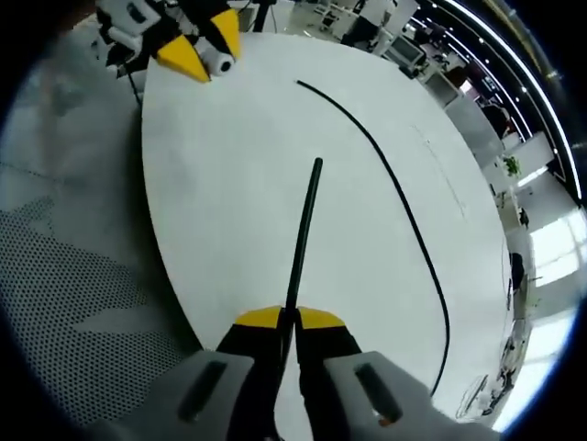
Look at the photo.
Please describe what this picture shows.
A fisheye view shows a yellow-tipped gripper holding a thin black rod over a white table, with a long curved black cable on the table, another gripper at the upper left and an office-like room in the background.
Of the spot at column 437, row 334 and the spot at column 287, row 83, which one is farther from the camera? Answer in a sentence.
I think the spot at column 287, row 83.
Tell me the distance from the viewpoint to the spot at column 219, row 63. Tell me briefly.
Looks like 0.089 m.
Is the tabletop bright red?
No, the tabletop is white.
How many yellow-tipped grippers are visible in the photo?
Two grippers.
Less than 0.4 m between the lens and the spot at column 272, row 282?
yes
